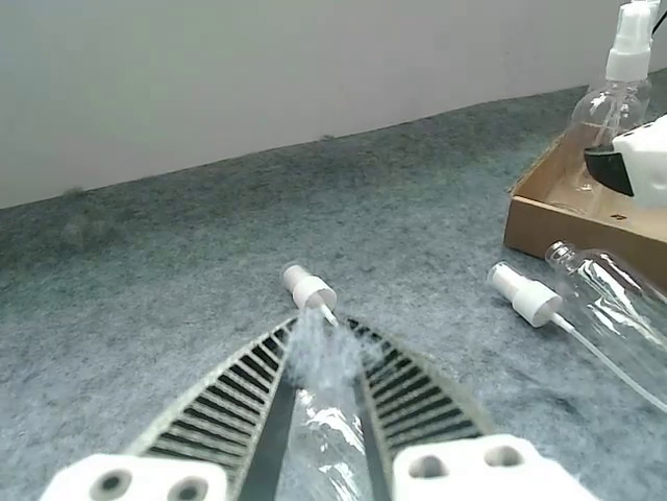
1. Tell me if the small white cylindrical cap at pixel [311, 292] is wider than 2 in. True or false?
false
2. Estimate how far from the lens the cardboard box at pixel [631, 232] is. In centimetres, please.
about 27.6 cm
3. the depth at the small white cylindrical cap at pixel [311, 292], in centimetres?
about 27.8 cm
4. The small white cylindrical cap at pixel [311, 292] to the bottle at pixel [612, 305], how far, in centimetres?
about 17.9 cm
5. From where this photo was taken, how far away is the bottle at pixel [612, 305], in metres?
about 0.281 m
